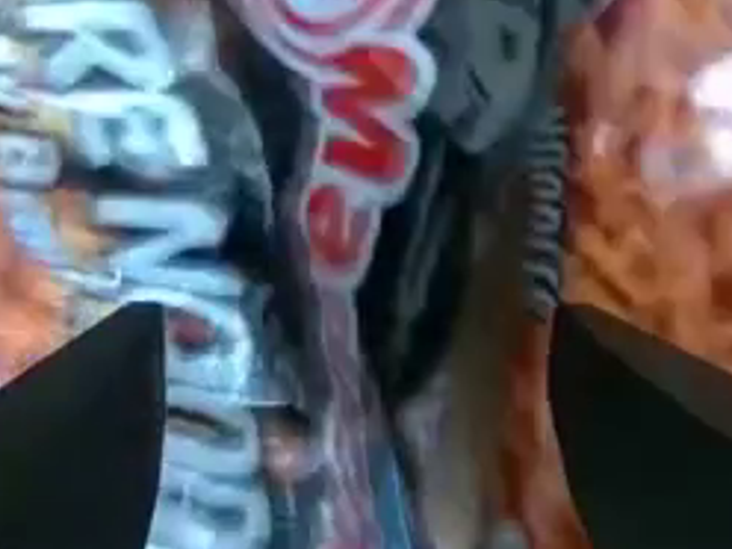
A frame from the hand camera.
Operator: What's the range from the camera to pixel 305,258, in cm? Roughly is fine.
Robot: about 13 cm
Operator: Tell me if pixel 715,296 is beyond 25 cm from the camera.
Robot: no
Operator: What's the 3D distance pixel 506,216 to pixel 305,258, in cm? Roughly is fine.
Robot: about 3 cm
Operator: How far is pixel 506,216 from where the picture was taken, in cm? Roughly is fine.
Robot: about 12 cm
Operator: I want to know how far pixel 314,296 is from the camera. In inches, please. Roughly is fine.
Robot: about 5 in
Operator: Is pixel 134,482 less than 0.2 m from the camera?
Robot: yes
